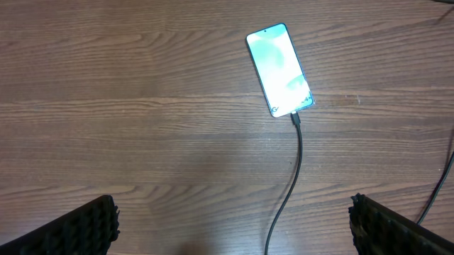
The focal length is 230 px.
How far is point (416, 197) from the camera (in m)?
0.38
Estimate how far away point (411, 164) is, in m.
0.39
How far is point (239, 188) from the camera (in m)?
0.41
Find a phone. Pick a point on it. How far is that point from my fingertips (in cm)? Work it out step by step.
Where the fingertips would meet: at (225, 209), depth ≈ 9.5 cm
Phone: at (268, 42), depth ≈ 40.7 cm
Forward = object depth − fingertip depth = 40.7 − 9.5 = 31.2 cm
Right of the fingertips ≈ 7.3 cm
Down from the fingertips ≈ -18.5 cm
Total distance = √(forward² + right² + down²) = √(31.2² + 7.3² + (-18.5)²) = 37.0 cm
